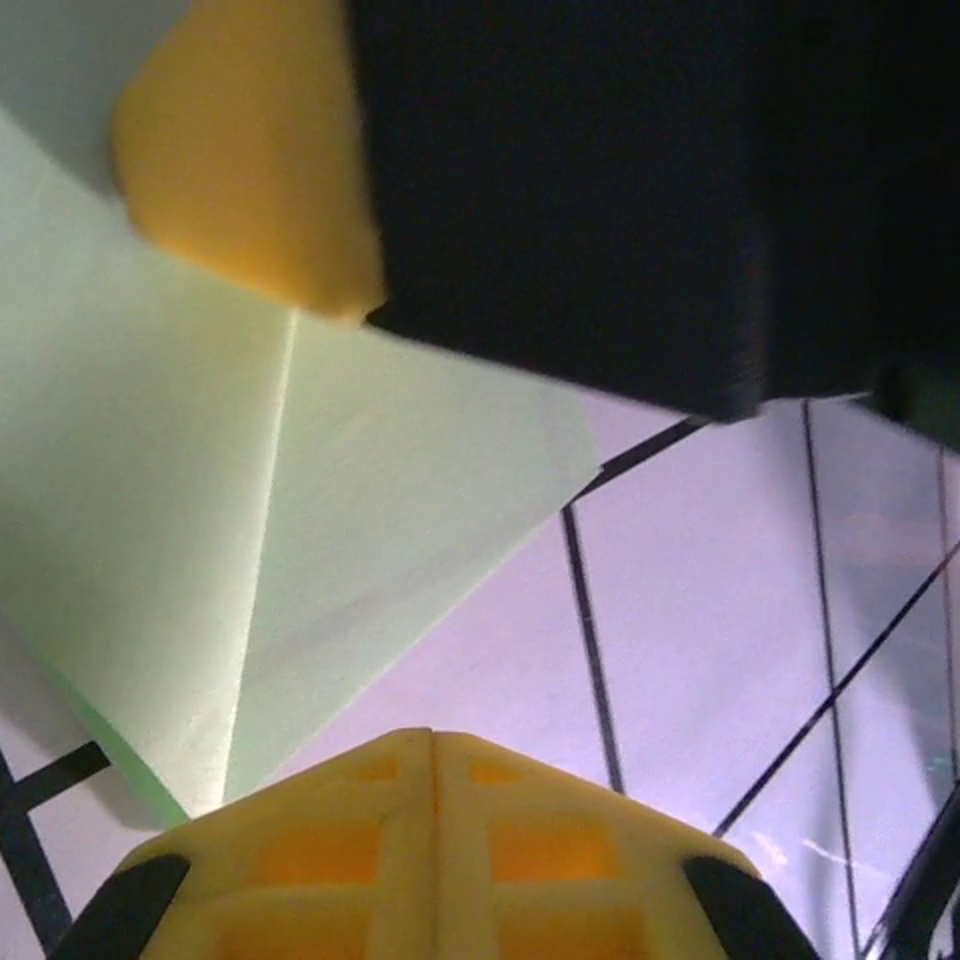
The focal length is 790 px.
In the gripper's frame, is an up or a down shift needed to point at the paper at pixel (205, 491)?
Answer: Move up.
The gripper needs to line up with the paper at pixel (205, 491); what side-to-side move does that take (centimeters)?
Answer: Probably 2.8 cm to the left.
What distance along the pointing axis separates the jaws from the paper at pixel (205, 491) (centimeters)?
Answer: Around 2.1 cm forward.
